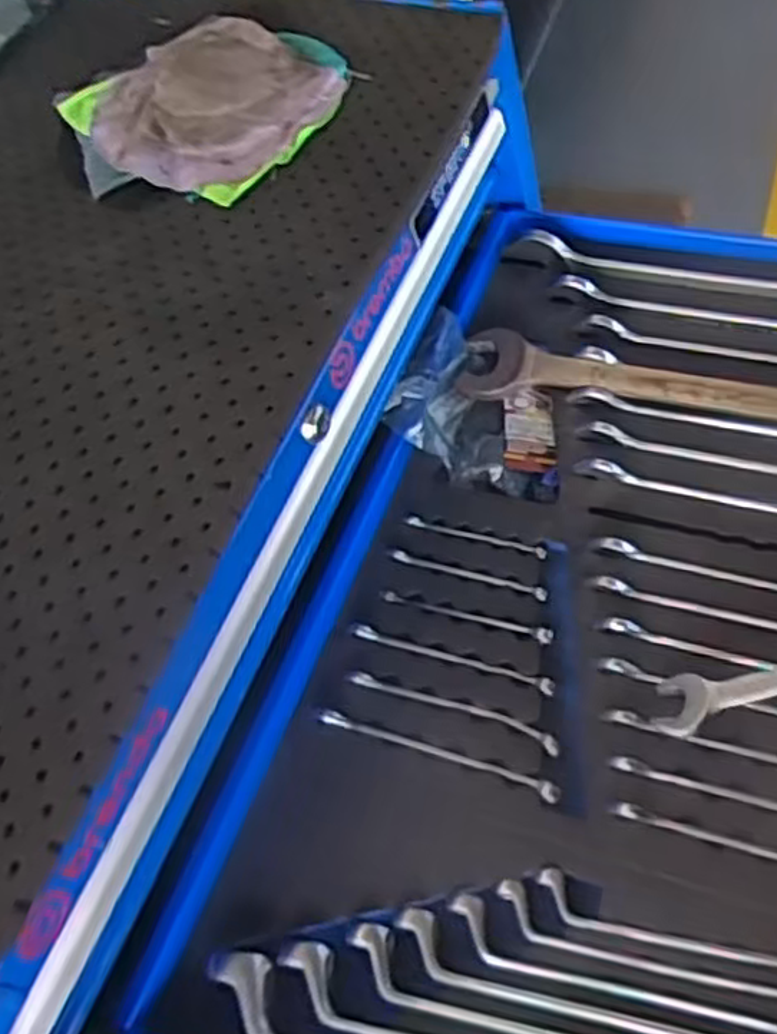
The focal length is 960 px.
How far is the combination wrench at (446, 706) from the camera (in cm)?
55.4
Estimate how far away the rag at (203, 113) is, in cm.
63.5
